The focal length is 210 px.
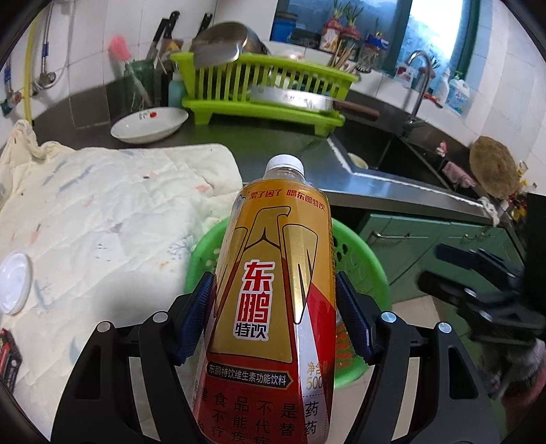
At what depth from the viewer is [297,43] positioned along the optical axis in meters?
0.547

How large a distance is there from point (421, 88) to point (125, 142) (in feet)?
3.333

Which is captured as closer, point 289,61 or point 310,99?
point 289,61

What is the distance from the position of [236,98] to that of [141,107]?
0.336 m

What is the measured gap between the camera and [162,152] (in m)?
0.311

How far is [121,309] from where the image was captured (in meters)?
0.141

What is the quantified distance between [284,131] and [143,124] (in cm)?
34.7

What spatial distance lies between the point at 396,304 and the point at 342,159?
1014 mm

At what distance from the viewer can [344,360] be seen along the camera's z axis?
212 millimetres

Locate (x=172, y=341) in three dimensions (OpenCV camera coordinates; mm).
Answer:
(-40, 47, 65)

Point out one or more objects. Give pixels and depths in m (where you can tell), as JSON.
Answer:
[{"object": "white lid", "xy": [13, 281]}, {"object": "pale quilted cloth", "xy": [102, 204], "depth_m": 0.212}, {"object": "gold-and-red drink bottle", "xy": [273, 290], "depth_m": 0.082}]

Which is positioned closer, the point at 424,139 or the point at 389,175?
the point at 389,175

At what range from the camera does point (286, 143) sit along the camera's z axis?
42.5 centimetres

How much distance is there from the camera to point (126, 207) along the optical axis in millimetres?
218

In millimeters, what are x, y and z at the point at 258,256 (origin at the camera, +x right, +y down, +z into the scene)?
(-7, 16, 92)

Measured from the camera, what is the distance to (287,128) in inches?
19.16

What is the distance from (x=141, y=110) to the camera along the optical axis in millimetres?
474

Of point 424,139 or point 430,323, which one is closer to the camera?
point 424,139
